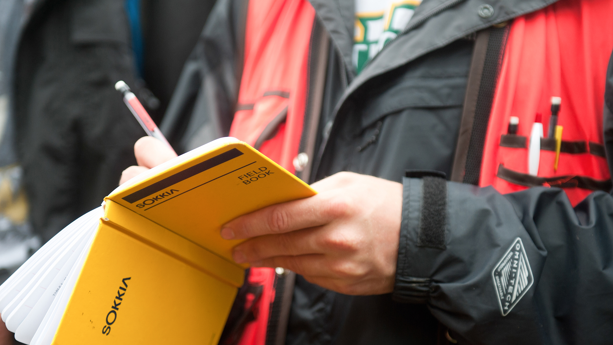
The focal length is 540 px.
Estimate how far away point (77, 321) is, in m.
0.360
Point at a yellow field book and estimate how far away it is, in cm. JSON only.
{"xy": [146, 275], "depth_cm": 40.2}
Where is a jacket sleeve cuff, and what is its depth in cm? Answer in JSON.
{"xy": [420, 235], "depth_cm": 41.2}
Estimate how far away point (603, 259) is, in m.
0.396
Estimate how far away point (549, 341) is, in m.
0.400
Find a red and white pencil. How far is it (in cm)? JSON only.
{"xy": [140, 113], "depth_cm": 44.8}
